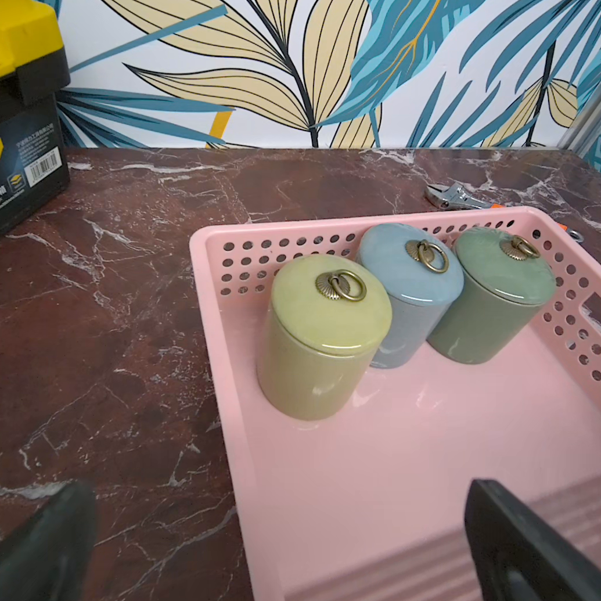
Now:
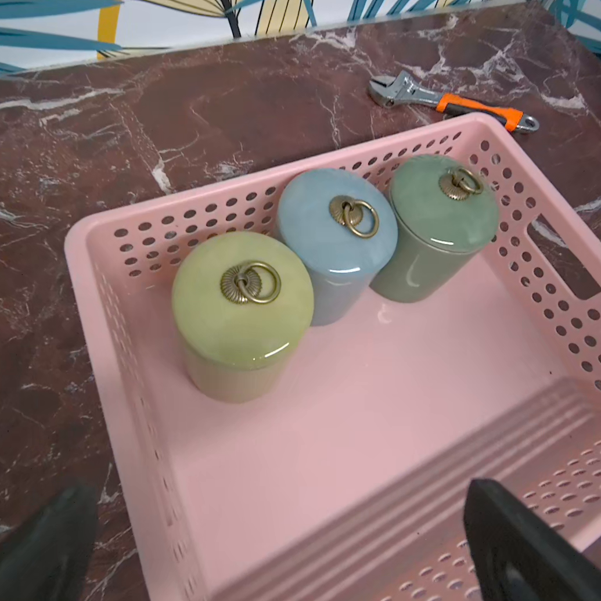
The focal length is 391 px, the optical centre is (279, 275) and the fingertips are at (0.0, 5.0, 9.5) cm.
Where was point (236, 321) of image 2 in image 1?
[328, 310]
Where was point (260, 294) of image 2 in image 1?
[349, 293]
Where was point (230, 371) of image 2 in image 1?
[316, 359]
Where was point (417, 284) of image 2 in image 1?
[477, 342]
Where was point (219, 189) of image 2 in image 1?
[311, 225]
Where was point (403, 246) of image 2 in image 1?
[468, 296]
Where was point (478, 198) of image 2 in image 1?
[536, 263]
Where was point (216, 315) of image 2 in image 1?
[311, 303]
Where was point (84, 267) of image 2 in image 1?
[203, 259]
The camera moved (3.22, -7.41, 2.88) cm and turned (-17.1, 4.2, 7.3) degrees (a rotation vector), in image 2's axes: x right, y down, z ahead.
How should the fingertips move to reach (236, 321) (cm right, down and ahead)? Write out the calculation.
In image 1: (328, 310)
Lens distortion: small
Without the rotation = (328, 310) rotated by (17.1, -4.2, -7.3) degrees = (296, 188)
Disparity in y = 188 - 321 = -133 px
Pixels from centre = 188 - 275 = -87 px
Depth = (focal length · move down - pixels from centre · move ahead) / disparity = (391 · (-7.41) - (-87) · 2.88) / (-133) = (-2897.31 - (-250.56)) / (-133) = -2646.75 / (-133) = 19.9 cm
Right of the camera = (x - centre x) · depth / focal length = (236 - 279) · 19.9 / 391 = -2.2 cm
Down from the camera = (y - centre y) · depth / focal length = (321 - 275) · 19.9 / 391 = 2.3 cm
From the fingertips = (right, down, depth) - fingertips = (-2.2, 2.3, 19.9) - (0.0, 5.0, 9.5) = (-2.2, -2.7, 10.4) cm
Between the fingers? no
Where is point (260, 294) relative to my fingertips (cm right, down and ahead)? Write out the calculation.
In image 1: (349, 293)
Lens distortion: small
Without the rotation = (349, 293) rotated by (17.1, -4.2, -7.3) degrees = (316, 167)
Disparity in y = 167 - 294 = -127 px
Pixels from centre = 167 - 275 = -108 px
Depth = (focal length · move down - pixels from centre · move ahead) / disparity = (391 · (-7.41) - (-108) · 2.88) / (-127) = (-2897.31 - (-311.04)) / (-127) = -2586.27 / (-127) = 20.4 cm
Right of the camera = (x - centre x) · depth / focal length = (260 - 279) · 20.4 / 391 = -1.0 cm
Down from the camera = (y - centre y) · depth / focal length = (294 - 275) · 20.4 / 391 = 1.0 cm
From the fingertips = (right, down, depth) - fingertips = (-1.0, 1.0, 20.4) - (0.0, 5.0, 9.5) = (-1.0, -4.0, 10.9) cm
Between the fingers? no
